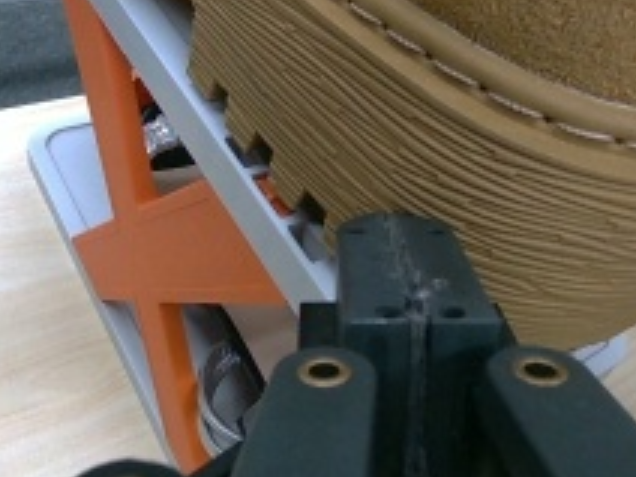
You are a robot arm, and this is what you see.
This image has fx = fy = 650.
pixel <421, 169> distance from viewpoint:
95 mm.
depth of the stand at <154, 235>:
195 mm.
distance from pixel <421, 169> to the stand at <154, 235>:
118 mm.
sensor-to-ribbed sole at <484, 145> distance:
90 mm.
